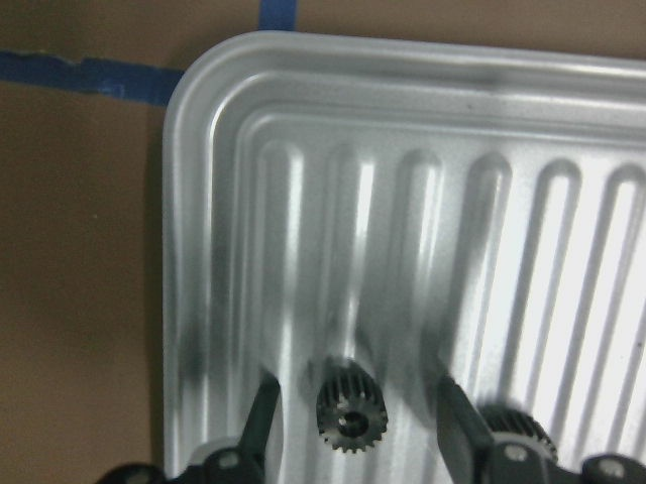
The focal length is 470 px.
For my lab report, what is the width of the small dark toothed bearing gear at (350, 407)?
about 0.8in
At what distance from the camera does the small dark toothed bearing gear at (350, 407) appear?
about 5.5in
